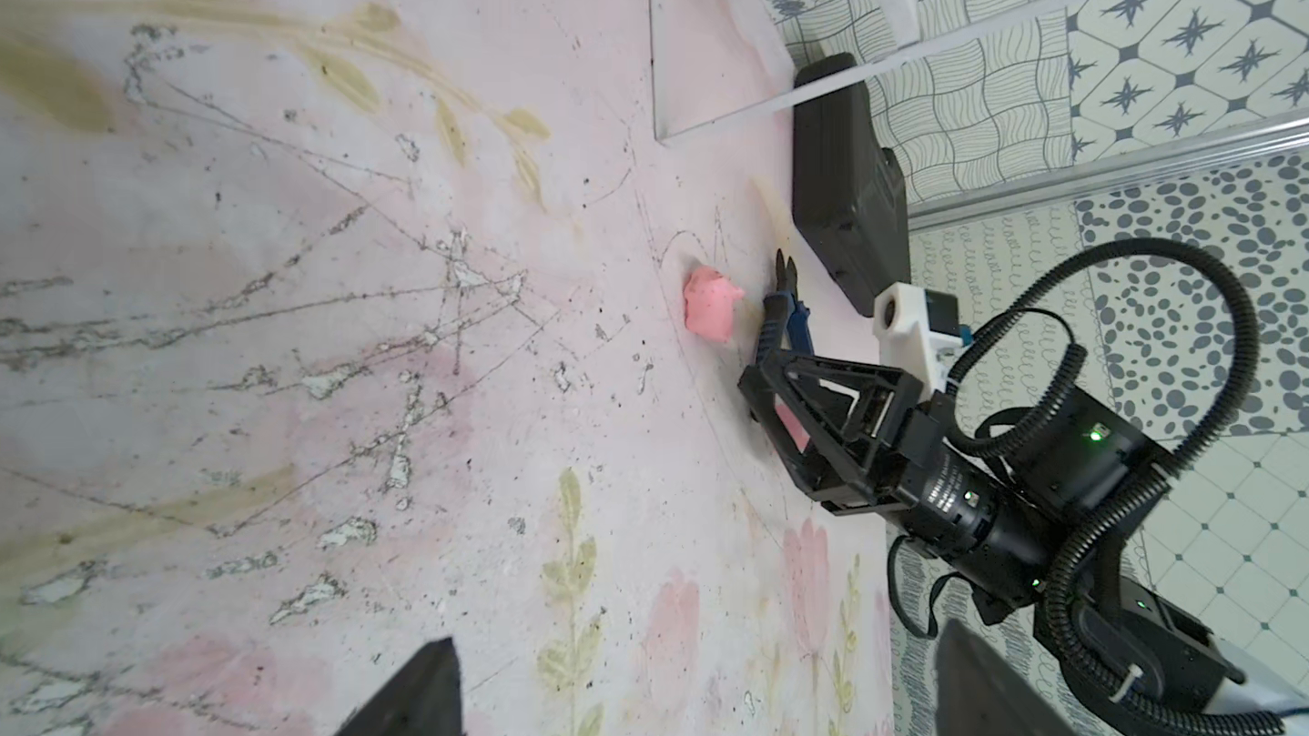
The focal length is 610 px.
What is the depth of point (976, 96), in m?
0.745
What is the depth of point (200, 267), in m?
0.169
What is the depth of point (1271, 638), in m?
0.597
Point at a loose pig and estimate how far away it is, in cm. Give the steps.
Position in the image: (712, 301)
Opposite edges: (698, 336), (719, 272)
Apparent size = √((719 − 698)² + (336 − 272)²) = 67 px
Real size ≈ 4.0 cm
Depth = focal length × real size ÷ apparent size = 610 × 4.0 ÷ 67 = 36.4 cm
